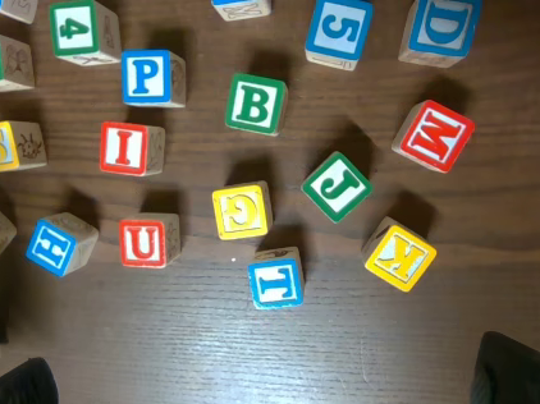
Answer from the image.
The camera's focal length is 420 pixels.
**Question:** Tell me how wide the yellow block at 401,257 is. (in inches) Number only.
**Answer:** 1.2

**Question:** How far back from the lens is the blue-framed block at 344,27 in inches? Number only.
**Answer:** 8.6

**Question:** The yellow block at 401,257 and the green-faced cube at 335,186: distance in inches? Number only.
**Answer:** 2.2

**Question:** open gripper how much for the green-faced cube at 335,186 in inches? Number only.
**Answer:** 1.2

